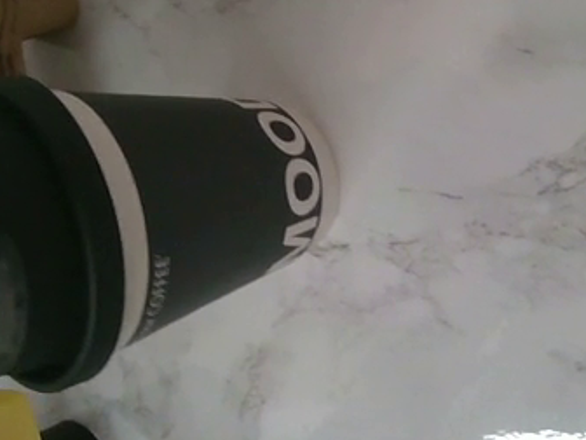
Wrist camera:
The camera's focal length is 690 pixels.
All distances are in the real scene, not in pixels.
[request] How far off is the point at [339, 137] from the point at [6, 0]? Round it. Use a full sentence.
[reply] The estimated distance from the point at [339, 137] to the point at [6, 0] is 17 cm.
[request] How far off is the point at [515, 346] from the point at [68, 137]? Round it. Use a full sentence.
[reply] The estimated distance from the point at [515, 346] to the point at [68, 137] is 15 cm.
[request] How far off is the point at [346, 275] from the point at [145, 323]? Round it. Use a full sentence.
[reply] The estimated distance from the point at [346, 275] to the point at [145, 323] is 9 cm.
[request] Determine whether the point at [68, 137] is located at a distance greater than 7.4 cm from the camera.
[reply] Yes
